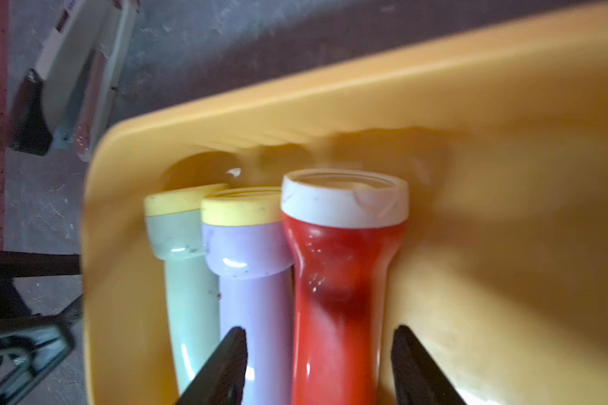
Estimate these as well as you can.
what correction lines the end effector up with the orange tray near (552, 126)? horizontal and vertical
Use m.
right by 0.077, up by 0.060
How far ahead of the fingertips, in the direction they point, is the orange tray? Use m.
0.030
